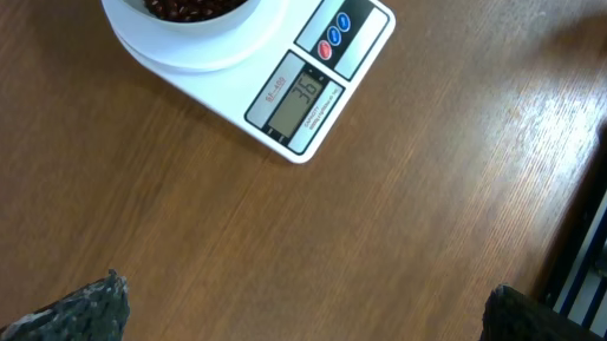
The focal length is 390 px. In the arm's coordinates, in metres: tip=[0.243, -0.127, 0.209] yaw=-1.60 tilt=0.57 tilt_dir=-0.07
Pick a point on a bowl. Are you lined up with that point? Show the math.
Bowl: pixel (215, 25)
Spot straight below the gripper: (303, 240)
Gap right in the image ≈ -0.061 m
Gap up in the image ≈ 0.145 m
Image right, in the arm's axes = (cos(yaw), sin(yaw)) = (cos(-1.60), sin(-1.60)) = (-0.029, -1.000)
Image up, in the arm's axes = (-sin(yaw), cos(yaw)) = (1.000, -0.029)
Move = gap right · image right + gap up · image up = -0.061 · (-0.029, -1.000) + 0.145 · (1.000, -0.029) = (0.147, 0.057) m
New position = tip + move = (0.243, -0.127) + (0.147, 0.057) = (0.390, -0.070) m
Distance to move = √(0.147² + 0.057²) = 0.158 m
Lined up (within 0.02 m)? 0.158 ≥ 0.02, so no
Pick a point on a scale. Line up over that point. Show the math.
Scale: pixel (273, 72)
Spot straight below the gripper: (303, 240)
Gap right in the image ≈ -0.026 m
Gap up in the image ≈ 0.133 m
Image right, in the arm's axes = (cos(yaw), sin(yaw)) = (cos(-1.60), sin(-1.60)) = (-0.029, -1.000)
Image up, in the arm's axes = (-sin(yaw), cos(yaw)) = (1.000, -0.029)
Move = gap right · image right + gap up · image up = -0.026 · (-0.029, -1.000) + 0.133 · (1.000, -0.029) = (0.134, 0.022) m
New position = tip + move = (0.243, -0.127) + (0.134, 0.022) = (0.377, -0.105) m
Distance to move = √(0.134² + 0.022²) = 0.136 m
Already lined up (within 0.02 m)? 0.136 ≥ 0.02, so no
